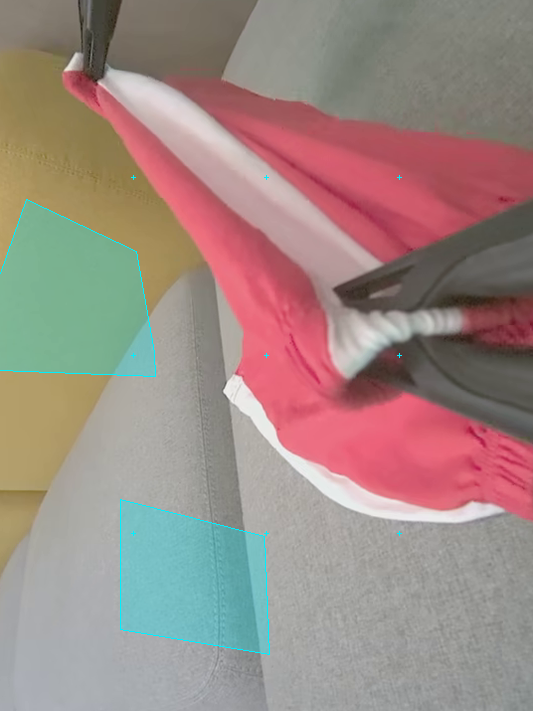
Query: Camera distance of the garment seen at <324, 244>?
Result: Approximately 14.3 centimetres.
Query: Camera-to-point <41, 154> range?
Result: Approximately 64.4 centimetres.
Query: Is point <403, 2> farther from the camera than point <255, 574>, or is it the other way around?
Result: Point <255, 574>.
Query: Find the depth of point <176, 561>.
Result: Approximately 52.6 centimetres.
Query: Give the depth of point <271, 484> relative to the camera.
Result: Approximately 34.3 centimetres.
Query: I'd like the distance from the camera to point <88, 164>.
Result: Approximately 66.7 centimetres.
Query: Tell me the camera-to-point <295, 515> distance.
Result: Approximately 30.9 centimetres.
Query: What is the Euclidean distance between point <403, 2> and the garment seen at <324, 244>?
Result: Approximately 26.0 centimetres.
